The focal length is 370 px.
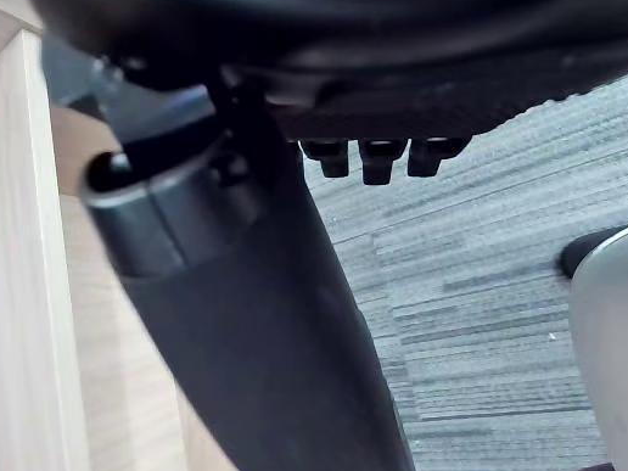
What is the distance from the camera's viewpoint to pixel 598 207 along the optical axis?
49.4 centimetres

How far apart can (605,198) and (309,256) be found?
589 millimetres

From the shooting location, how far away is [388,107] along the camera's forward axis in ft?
0.20

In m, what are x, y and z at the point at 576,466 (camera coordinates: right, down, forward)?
(0.362, 0.319, 0.499)

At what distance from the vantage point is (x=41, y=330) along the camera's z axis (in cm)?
29.2

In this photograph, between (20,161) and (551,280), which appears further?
(551,280)

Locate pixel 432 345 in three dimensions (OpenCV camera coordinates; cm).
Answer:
(19.4, 17.8, 59.7)

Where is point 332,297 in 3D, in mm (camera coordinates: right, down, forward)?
(3, 11, 62)

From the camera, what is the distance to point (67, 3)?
4.1cm

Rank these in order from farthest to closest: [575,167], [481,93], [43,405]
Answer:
[575,167] → [43,405] → [481,93]

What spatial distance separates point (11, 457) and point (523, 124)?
701 mm

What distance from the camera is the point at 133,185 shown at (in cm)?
4.9

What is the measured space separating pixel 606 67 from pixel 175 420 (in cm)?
85.7

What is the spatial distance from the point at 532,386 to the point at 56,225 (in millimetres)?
616

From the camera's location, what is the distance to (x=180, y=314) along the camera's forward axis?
0.05m

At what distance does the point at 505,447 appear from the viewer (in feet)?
1.78

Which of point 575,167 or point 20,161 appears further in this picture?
point 575,167

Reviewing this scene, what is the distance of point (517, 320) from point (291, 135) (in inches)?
22.71

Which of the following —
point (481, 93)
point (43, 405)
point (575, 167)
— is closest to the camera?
point (481, 93)

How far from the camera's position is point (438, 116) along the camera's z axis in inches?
2.56

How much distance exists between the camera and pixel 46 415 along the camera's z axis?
28.2 cm

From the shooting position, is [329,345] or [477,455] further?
[477,455]

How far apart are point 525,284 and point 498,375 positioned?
143mm
